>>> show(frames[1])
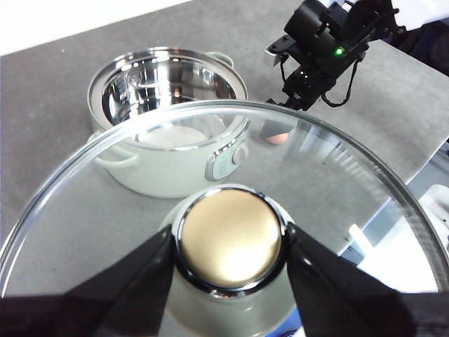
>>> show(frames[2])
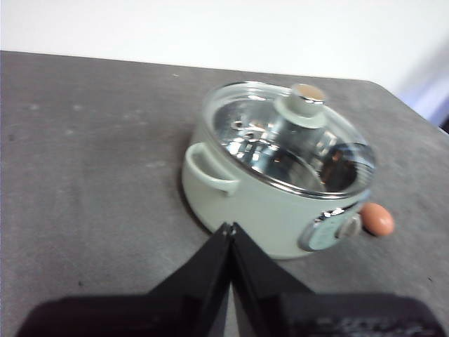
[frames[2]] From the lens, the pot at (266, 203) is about 0.341 metres away.
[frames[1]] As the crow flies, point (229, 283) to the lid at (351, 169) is 0.131 metres.
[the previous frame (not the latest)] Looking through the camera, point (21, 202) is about 0.490 metres away.
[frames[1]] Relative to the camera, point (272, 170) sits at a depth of 0.576 metres.
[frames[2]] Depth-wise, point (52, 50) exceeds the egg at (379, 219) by 0.154 metres.
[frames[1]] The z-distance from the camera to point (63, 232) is 0.467 metres.
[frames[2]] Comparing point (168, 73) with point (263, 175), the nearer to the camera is point (263, 175).
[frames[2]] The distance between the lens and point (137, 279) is 0.355 metres.
